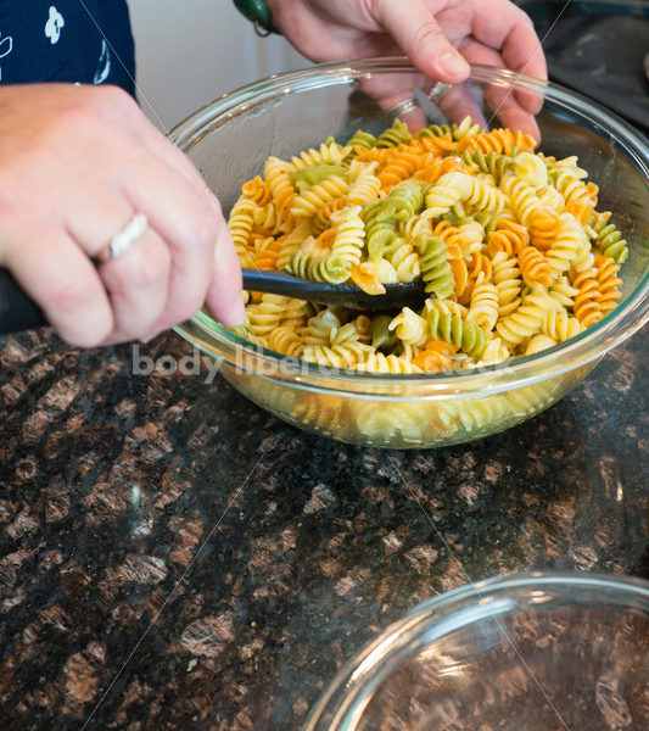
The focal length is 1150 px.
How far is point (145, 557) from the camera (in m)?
0.458
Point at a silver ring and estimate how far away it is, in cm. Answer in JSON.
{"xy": [124, 239], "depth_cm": 36.1}
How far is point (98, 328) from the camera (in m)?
0.366
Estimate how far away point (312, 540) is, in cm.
46.1
